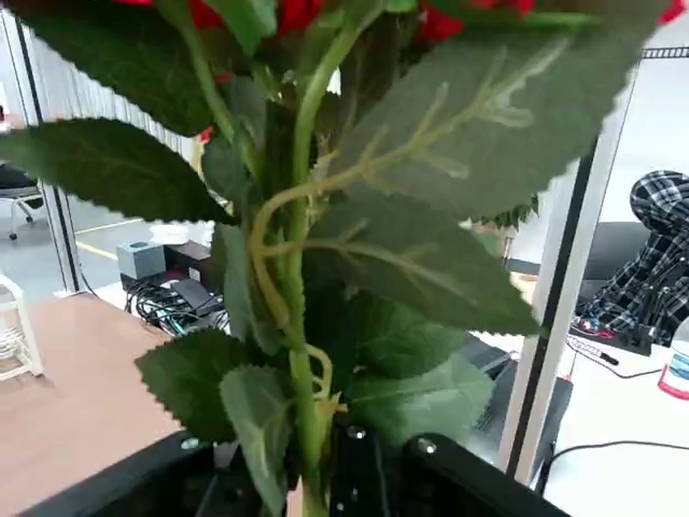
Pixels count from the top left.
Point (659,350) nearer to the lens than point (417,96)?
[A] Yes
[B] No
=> B
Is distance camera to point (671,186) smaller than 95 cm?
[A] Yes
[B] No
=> B
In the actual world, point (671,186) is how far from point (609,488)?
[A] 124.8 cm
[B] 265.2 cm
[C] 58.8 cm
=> A
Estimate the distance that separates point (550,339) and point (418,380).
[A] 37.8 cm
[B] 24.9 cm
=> A
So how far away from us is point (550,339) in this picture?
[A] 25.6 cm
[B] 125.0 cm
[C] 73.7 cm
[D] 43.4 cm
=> D
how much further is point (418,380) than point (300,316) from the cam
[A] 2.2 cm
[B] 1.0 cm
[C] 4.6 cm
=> A
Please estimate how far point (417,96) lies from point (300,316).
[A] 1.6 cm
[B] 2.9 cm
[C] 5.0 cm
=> C
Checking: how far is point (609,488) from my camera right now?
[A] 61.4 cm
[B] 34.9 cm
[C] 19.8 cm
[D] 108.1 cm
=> A
